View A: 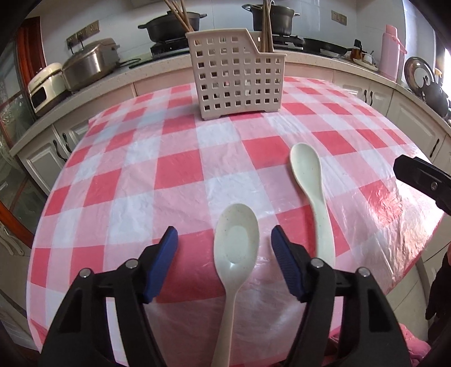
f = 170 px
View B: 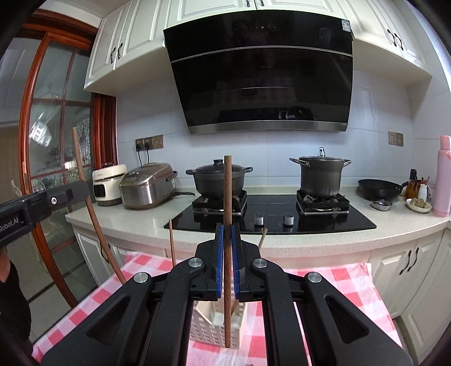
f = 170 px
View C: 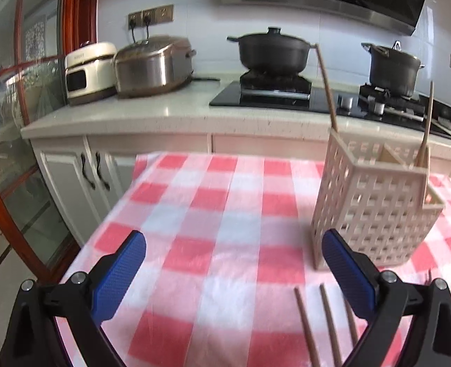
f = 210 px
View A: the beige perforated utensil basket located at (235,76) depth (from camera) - 22.5 cm
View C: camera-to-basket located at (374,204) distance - 15.9 cm
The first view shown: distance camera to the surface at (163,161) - 21.3 cm
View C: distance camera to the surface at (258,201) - 34.5 cm
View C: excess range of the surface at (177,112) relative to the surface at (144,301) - 26.3 cm
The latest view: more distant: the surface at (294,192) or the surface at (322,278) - the surface at (294,192)
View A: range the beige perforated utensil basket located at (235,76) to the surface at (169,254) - 24.8 cm
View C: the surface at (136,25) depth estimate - 80.2 cm
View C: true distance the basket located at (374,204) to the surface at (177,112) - 43.2 cm
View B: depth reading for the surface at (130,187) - 78.4 cm
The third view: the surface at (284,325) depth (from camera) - 17.6 cm
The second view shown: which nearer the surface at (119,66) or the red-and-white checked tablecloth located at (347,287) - the red-and-white checked tablecloth located at (347,287)
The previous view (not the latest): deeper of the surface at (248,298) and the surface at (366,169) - the surface at (366,169)
